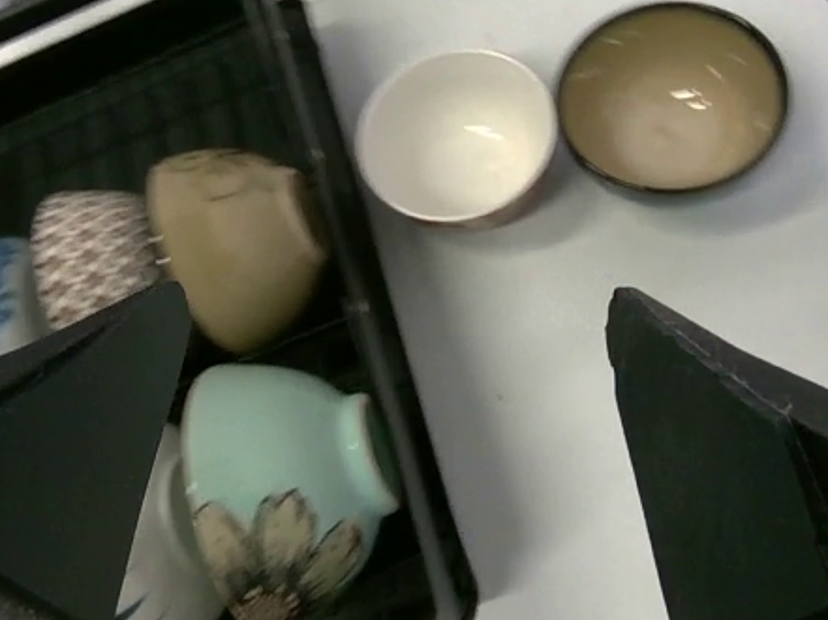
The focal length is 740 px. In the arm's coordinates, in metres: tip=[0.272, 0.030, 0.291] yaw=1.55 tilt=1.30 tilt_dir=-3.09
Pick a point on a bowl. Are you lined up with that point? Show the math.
Bowl: at (673, 93)
Where the gripper would land if it went straight down: (546, 451)
Gap right in the picture ≈ 0.092 m
Gap up in the picture ≈ 0.205 m
Picture right, in the arm's axes = (cos(yaw), sin(yaw)) = (cos(1.55), sin(1.55)) = (0.021, 1.000)
Picture up, in the arm's axes = (-sin(yaw), cos(yaw)) = (-1.000, 0.021)
Move = gap right × picture right + gap up × picture up = 0.092 × (0.021, 1.000) + 0.205 × (-1.000, 0.021) = (-0.203, 0.096) m
New position = tip + move = (0.272, 0.030) + (-0.203, 0.096) = (0.069, 0.126) m
Distance to move = √((-0.203)² + 0.096²) = 0.225 m
Lined up (within 0.02 m)? 0.225 ≥ 0.02, so no
